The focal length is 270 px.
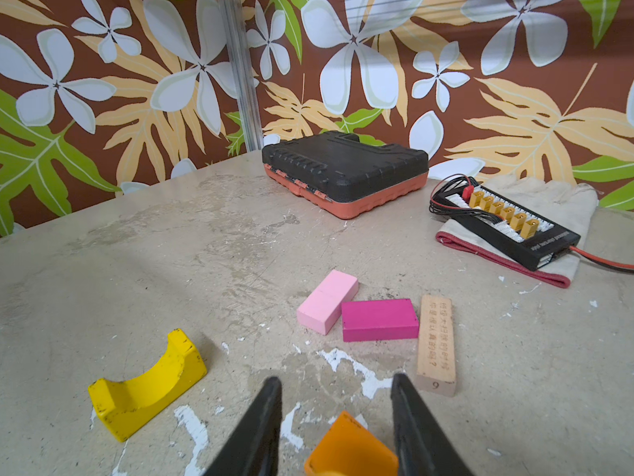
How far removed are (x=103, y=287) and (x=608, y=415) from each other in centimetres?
43.9

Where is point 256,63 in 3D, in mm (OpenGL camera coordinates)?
(-149, 409, -695)

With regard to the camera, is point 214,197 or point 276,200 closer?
point 276,200

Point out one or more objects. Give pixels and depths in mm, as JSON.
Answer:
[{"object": "yellow arch", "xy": [147, 390], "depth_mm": 193}, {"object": "orange block", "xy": [352, 453], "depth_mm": 119}]

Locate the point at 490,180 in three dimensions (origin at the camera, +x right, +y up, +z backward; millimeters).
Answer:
(285, 87, -429)

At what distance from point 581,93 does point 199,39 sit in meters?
0.724

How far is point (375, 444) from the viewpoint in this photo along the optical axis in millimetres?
121

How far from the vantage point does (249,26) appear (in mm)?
660

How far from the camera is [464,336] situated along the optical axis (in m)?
0.214

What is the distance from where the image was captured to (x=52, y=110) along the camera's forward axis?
0.480 m

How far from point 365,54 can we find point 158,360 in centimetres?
55.7

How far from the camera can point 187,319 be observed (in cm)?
26.1

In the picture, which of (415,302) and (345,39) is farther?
(345,39)

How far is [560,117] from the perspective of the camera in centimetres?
37.8

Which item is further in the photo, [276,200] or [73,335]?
[276,200]

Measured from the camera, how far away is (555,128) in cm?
38.6

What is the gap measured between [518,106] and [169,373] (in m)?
0.541

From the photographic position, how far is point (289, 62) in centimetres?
63.3
